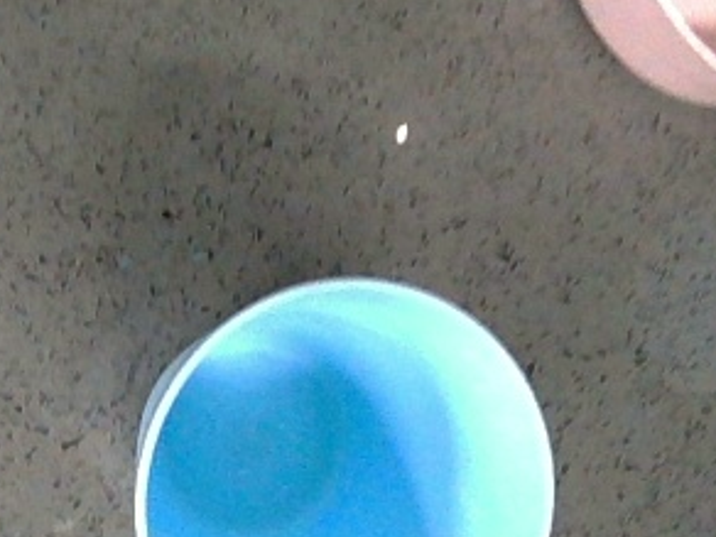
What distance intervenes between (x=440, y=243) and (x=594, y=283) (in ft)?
0.154

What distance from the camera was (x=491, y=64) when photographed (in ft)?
0.902

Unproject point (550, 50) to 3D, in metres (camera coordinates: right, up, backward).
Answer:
(0.053, 0.060, -0.281)

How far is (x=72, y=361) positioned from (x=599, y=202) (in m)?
0.151

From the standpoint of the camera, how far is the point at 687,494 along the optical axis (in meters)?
0.283

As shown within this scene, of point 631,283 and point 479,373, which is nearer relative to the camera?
point 479,373

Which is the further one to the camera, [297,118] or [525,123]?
[525,123]

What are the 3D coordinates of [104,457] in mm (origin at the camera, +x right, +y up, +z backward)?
(-62, -46, -233)

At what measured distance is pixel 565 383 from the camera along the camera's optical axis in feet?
0.897

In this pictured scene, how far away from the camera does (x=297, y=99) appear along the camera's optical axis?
0.841 feet

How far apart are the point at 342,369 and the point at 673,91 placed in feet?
0.394

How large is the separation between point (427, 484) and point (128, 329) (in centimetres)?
8.3

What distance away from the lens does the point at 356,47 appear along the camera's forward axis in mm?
263

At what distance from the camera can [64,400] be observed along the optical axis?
0.758 ft

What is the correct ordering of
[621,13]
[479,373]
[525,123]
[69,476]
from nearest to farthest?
[479,373]
[69,476]
[621,13]
[525,123]

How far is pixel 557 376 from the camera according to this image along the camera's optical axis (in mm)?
273

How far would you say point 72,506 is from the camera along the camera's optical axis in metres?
0.230

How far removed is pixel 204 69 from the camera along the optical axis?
0.816 ft

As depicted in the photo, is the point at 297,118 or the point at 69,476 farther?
the point at 297,118

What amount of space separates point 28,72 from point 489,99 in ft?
0.400

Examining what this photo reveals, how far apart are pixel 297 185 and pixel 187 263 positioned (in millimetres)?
35

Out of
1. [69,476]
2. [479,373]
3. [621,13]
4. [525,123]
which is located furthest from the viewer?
[525,123]

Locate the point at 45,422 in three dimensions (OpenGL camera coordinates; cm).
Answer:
(-7.5, -3.7, -22.9)
